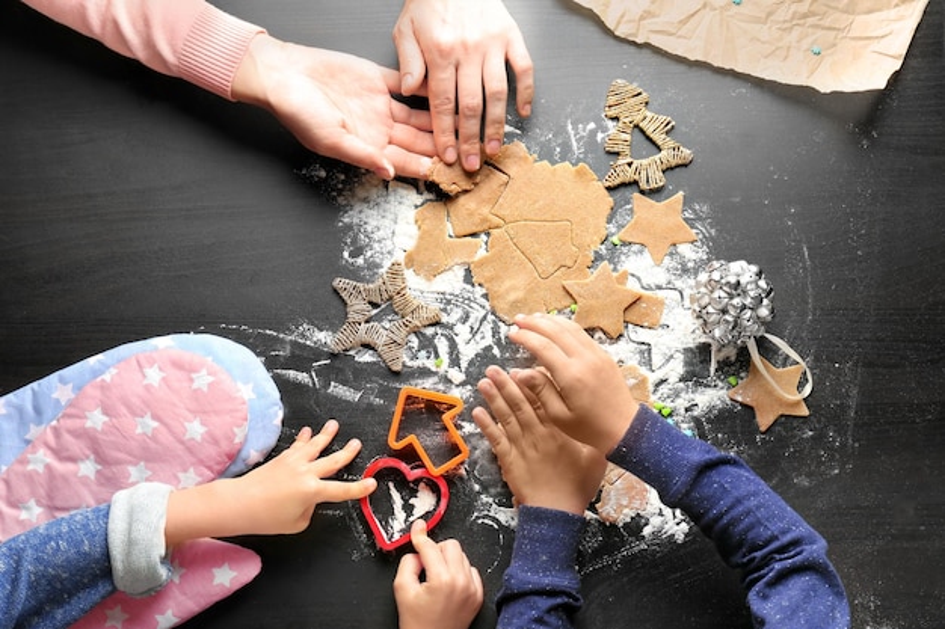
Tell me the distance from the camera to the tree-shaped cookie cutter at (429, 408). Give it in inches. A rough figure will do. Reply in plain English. 40 inches, roughly.
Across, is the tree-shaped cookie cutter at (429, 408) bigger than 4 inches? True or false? false
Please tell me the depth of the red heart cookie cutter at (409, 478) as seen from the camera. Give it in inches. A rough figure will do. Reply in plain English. It's about 40 inches away.
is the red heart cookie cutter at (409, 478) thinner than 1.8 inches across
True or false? false
